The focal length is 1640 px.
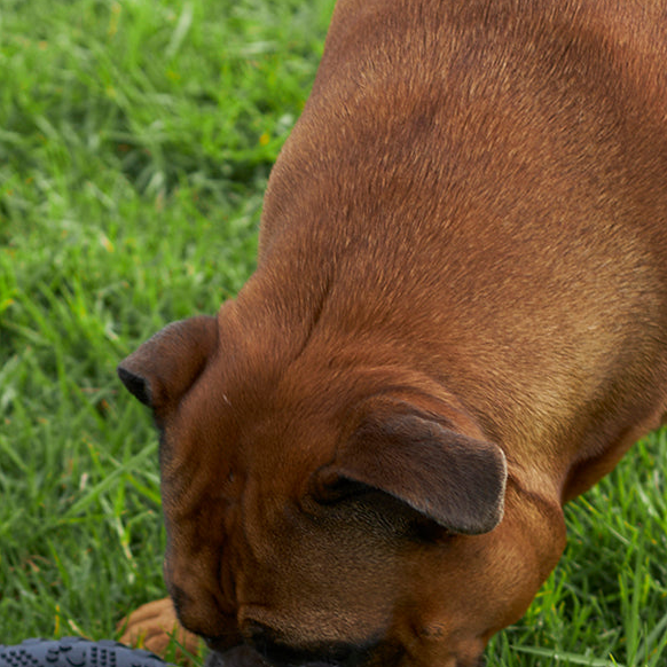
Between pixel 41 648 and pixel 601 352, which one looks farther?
pixel 41 648

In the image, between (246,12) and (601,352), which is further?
(246,12)

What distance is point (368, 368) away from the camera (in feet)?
9.06

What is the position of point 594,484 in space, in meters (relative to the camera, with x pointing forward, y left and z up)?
(3.40, -0.54, -0.31)

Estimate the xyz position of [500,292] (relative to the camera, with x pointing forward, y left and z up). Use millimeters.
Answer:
(2867, -293, 72)

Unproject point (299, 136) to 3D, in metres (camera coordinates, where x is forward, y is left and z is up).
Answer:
(3.21, 0.07, 0.39)

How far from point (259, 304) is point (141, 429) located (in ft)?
5.22

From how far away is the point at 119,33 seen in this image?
229 inches

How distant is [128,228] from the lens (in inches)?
200

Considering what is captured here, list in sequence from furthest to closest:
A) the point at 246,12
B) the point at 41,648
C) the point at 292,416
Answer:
the point at 246,12 → the point at 41,648 → the point at 292,416

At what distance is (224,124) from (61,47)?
0.78 meters

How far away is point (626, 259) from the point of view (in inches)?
117

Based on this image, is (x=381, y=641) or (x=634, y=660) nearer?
(x=381, y=641)

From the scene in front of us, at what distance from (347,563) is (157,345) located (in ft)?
1.76

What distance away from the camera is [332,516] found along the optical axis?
2.78 metres

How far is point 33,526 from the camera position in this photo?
421 centimetres

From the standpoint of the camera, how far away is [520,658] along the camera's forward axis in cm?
373

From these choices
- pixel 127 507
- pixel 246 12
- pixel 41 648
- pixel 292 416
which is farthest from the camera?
pixel 246 12

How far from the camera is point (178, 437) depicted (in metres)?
2.96

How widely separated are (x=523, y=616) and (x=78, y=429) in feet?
5.05

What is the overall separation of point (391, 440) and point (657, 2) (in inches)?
41.6

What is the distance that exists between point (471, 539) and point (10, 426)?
2.00 metres

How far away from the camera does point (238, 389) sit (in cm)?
285
